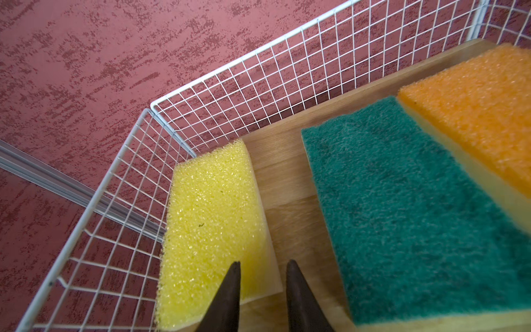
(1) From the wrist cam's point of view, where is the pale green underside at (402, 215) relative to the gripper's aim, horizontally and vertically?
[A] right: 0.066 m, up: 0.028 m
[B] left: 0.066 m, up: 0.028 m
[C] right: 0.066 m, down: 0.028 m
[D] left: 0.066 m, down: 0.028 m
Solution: A
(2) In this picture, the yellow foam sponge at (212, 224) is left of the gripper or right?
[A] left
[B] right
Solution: A
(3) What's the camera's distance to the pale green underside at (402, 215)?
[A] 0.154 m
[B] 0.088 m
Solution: B
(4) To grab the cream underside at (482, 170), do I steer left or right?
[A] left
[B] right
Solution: B
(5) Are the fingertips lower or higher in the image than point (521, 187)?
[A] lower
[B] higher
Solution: A
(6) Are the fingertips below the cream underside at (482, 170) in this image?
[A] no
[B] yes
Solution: B
